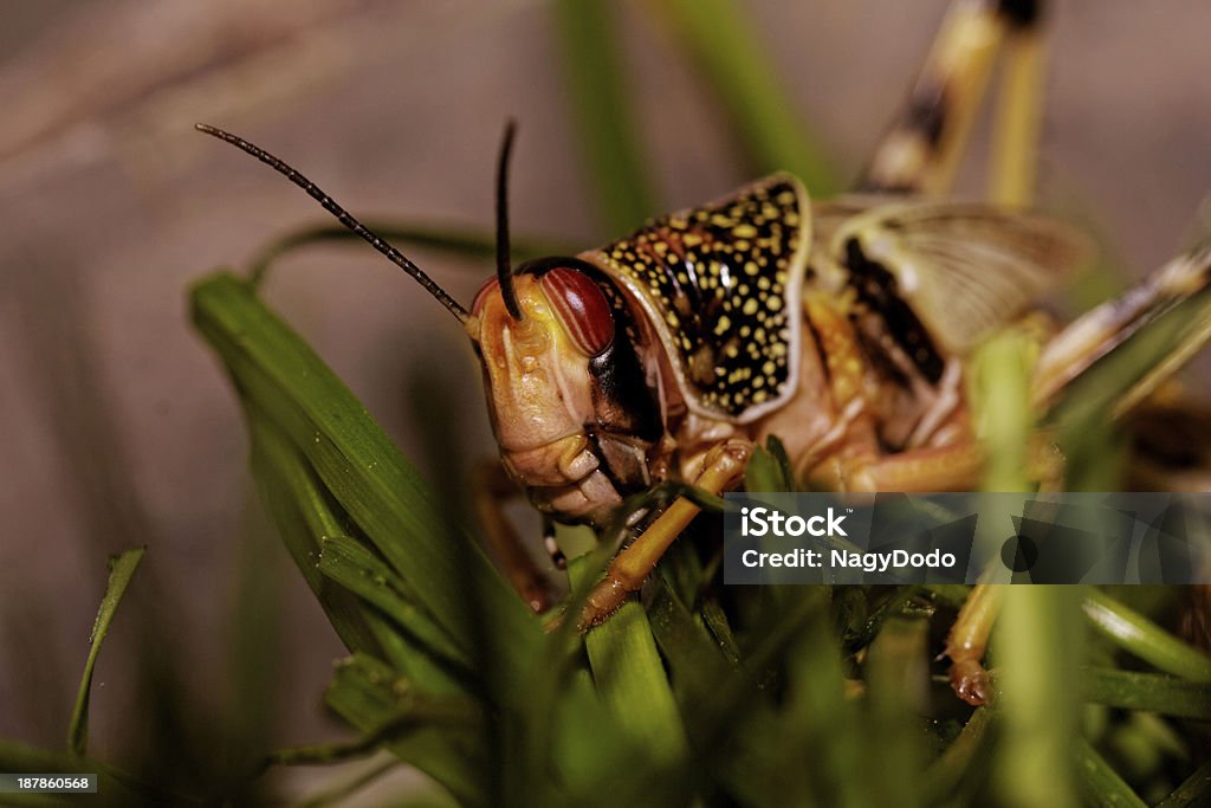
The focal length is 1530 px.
### How far from the camera would you say the green grass blade at <367, 482> is?
A: 4.5 centimetres
B: 2.4 centimetres
A

